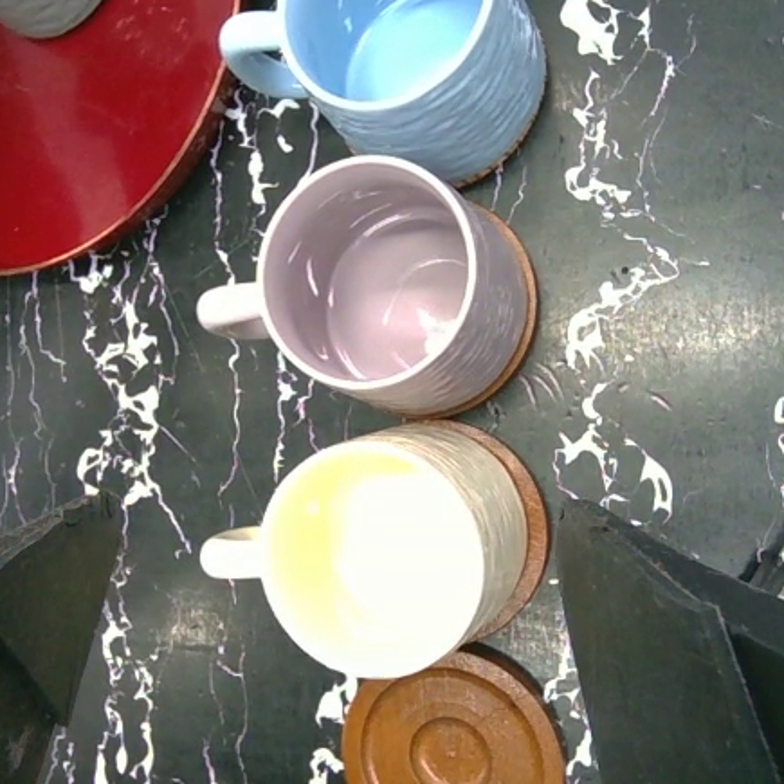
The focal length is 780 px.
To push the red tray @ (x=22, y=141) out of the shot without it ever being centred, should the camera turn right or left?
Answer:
right
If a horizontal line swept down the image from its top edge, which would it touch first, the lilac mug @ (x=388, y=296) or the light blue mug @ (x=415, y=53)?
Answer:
the light blue mug
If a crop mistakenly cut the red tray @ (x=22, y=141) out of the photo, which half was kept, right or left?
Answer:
right
